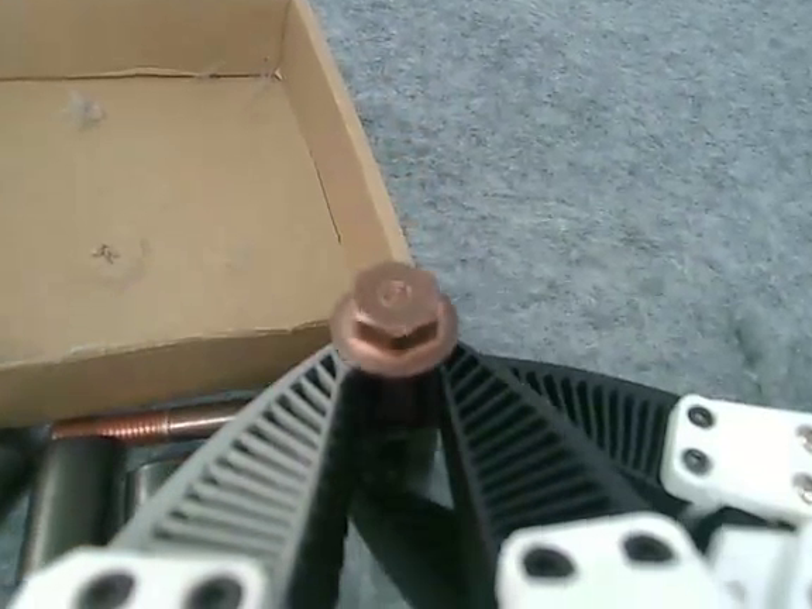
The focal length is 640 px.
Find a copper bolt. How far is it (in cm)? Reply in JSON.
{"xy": [392, 326], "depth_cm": 11.1}
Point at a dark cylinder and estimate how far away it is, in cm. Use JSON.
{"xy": [74, 496], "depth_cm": 15.6}
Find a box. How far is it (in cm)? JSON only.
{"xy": [195, 203], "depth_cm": 23.6}
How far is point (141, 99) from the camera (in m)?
0.256
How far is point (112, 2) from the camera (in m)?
0.238
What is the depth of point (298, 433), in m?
0.100
